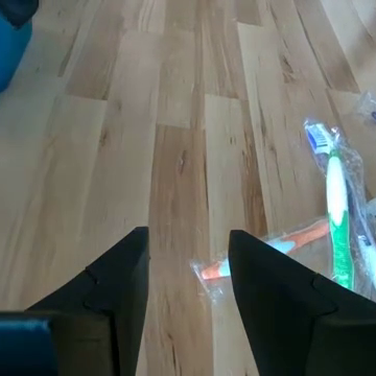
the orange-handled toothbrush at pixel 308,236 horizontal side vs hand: right
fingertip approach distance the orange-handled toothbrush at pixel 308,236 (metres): 0.13
